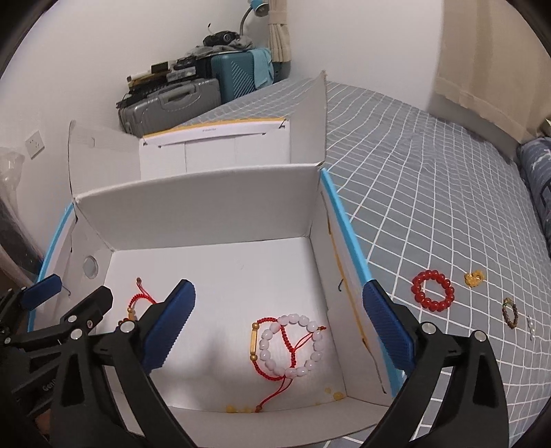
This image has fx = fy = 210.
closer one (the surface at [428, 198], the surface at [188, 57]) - the surface at [428, 198]
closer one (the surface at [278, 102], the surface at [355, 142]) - the surface at [355, 142]
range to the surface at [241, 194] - 23 cm
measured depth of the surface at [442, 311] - 21 cm
